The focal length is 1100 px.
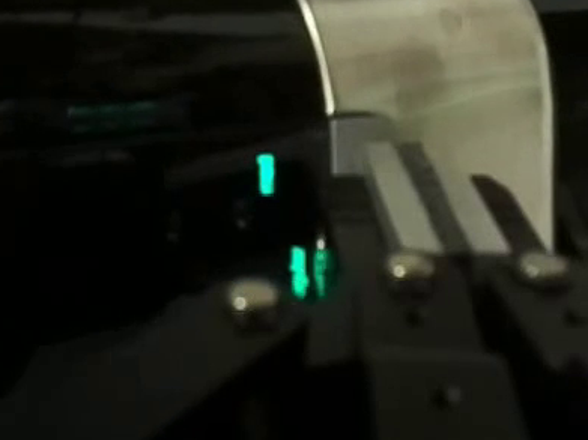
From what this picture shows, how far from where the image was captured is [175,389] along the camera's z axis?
106mm

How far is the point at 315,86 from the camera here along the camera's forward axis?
0.171 meters

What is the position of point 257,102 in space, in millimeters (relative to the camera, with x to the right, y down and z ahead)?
(-6, -18, 167)

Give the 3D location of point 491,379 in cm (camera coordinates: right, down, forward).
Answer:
(1.8, 1.4, 10.5)

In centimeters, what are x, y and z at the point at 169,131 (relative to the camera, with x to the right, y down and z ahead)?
(-1.9, -1.3, 16.1)

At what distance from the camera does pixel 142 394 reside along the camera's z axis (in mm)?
105

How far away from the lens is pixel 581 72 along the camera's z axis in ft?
0.915

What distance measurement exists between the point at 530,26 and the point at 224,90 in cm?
6.1

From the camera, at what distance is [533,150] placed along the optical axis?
0.191 m

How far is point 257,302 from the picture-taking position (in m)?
0.120

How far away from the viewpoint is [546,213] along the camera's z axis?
0.194 m

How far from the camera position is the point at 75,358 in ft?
0.521

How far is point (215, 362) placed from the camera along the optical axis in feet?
0.362
